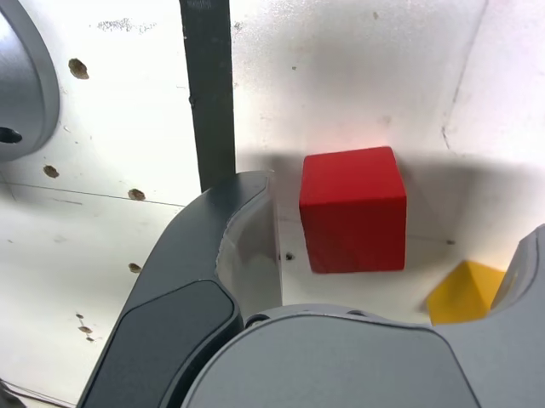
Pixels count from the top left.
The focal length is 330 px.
Question: If I'm looking through this camera, how far away is the spot at <461, 228>?
Answer: Estimated at 17.1cm.

Question: Hey, which is nearer the camera, the spot at <190, 177> or the spot at <434, 105>?
Answer: The spot at <434, 105>, by the look of it.

Question: Between the spot at <190, 177> and the spot at <173, 324>, what's the distance?
Answer: Just about 11.9cm.

Question: Range to the spot at <408, 17>?
Answer: Looks like 12.0cm.

Question: what is distance of the spot at <249, 76> to the camera
Answer: It's about 14.1cm away.

Question: Checking: how far is the spot at <23, 189> from my camera right now?
Answer: About 20.2cm from the camera.

Question: Give me the depth of the spot at <173, 324>.
Answer: 6.7cm or so.

